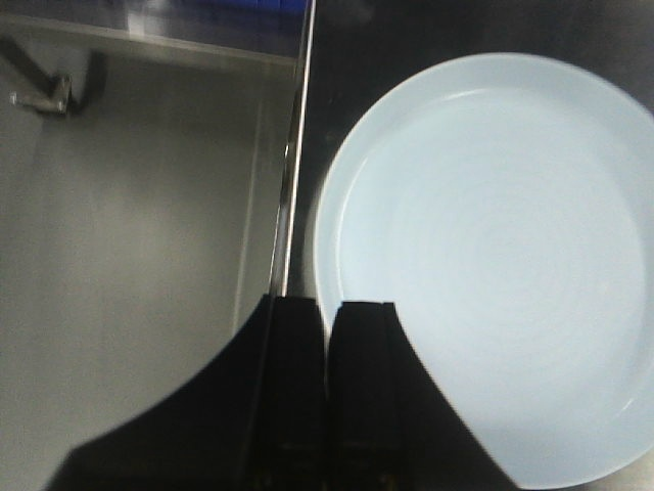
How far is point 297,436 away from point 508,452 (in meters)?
0.16

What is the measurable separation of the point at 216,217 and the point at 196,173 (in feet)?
0.34

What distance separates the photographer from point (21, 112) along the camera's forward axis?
1054 mm

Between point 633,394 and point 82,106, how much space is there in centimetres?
109.1

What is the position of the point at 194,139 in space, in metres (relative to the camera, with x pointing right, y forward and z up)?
(-0.249, 1.054, 0.173)

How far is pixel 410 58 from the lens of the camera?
248mm

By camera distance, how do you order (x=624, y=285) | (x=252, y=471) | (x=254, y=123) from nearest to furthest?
(x=252, y=471), (x=624, y=285), (x=254, y=123)

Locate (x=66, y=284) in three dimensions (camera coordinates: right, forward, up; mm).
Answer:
(-480, 988, -121)

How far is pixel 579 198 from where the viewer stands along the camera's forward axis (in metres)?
0.24

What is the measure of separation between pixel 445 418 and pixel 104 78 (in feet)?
3.77

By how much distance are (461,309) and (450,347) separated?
17 mm

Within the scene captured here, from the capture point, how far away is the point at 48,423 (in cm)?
93.4

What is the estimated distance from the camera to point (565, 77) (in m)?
0.24

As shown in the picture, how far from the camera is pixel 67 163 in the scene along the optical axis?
1032mm

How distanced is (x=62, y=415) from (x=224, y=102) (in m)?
0.69

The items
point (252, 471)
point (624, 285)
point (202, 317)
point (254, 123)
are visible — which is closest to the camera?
point (252, 471)

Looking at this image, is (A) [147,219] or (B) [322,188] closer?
(B) [322,188]

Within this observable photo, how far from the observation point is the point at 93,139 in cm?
104.6

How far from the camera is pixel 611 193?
24.3 centimetres

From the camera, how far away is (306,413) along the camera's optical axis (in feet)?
0.27

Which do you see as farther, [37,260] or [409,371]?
[37,260]

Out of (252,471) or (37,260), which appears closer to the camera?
(252,471)

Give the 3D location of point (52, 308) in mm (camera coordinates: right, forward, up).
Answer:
(-503, 979, -165)
